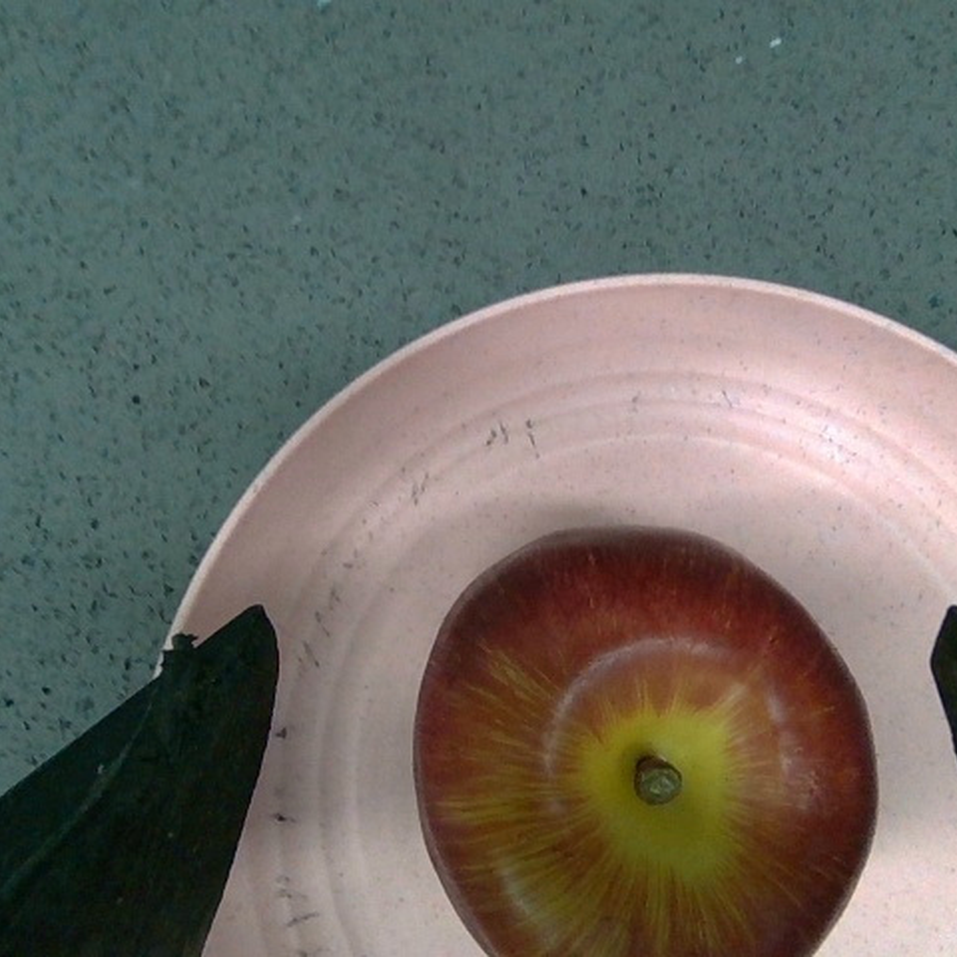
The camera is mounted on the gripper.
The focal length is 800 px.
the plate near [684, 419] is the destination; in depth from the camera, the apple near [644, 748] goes farther
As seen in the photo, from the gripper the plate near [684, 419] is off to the right.
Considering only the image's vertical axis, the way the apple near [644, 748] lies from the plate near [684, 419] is down.
